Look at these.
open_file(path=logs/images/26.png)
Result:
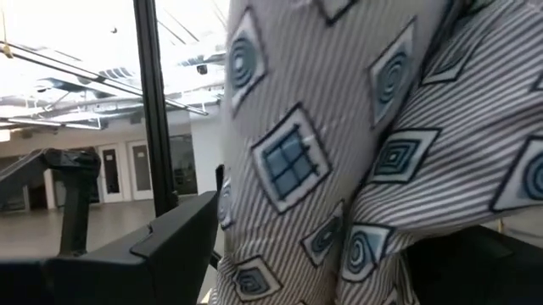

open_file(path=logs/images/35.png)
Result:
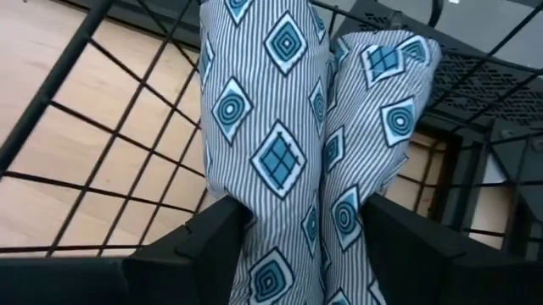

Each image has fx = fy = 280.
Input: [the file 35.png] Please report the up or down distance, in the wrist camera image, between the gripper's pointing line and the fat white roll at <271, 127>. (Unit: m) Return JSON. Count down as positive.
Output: {"down_m": -0.032}
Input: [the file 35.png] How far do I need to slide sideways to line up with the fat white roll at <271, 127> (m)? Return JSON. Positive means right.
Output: {"right_m": -0.010}
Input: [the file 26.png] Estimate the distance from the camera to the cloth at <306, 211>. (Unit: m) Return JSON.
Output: {"result_m": 0.069}
